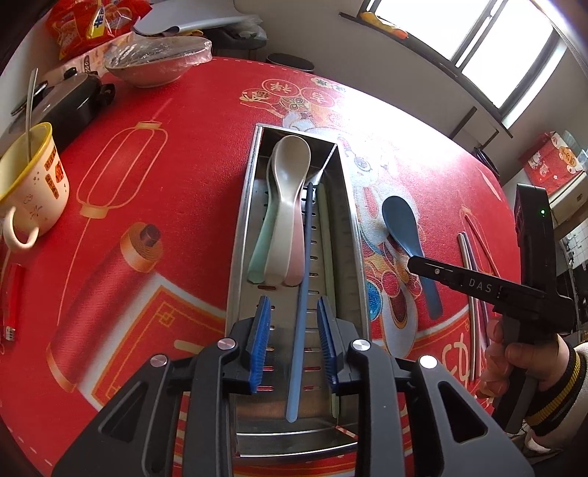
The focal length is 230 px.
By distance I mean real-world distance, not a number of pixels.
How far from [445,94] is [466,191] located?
3.600 feet

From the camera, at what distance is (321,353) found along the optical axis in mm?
163

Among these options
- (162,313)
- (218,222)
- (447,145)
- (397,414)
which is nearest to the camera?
(397,414)

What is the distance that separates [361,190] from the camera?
264mm

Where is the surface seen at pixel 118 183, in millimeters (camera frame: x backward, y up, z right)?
(-178, 63, -180)

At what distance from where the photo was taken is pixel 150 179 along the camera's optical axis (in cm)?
19.1

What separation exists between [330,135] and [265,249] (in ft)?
0.74

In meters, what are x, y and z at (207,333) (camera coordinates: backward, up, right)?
(-0.149, -0.066, -0.062)

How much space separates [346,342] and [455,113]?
166.4 cm

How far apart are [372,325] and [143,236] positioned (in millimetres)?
217

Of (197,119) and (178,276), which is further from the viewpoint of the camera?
(197,119)

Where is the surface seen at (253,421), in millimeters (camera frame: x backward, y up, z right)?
(-126, -129, -28)

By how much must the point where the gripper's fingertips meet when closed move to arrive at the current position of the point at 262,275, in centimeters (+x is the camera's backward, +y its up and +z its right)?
(-3.8, 1.1, -2.2)

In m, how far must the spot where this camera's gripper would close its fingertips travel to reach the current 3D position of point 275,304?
0.05

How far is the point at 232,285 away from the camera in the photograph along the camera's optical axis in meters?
0.13

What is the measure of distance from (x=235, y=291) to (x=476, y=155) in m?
1.59

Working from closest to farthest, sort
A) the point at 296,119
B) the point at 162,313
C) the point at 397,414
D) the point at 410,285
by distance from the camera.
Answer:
1. the point at 397,414
2. the point at 162,313
3. the point at 410,285
4. the point at 296,119

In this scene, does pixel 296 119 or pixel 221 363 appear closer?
pixel 221 363

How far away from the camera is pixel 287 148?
0.685 ft

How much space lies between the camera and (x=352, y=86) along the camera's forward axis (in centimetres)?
100.2

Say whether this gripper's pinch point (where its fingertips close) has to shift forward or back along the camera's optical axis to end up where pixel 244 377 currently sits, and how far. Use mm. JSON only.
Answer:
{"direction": "back", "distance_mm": 68}

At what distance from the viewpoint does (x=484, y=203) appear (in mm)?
407

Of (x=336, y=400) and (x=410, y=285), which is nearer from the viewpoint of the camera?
(x=336, y=400)

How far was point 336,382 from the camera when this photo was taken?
6.3 cm

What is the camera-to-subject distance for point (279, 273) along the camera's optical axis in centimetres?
16.8

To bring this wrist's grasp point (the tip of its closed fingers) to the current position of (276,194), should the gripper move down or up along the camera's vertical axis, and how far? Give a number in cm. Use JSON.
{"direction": "up", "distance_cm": 7.7}
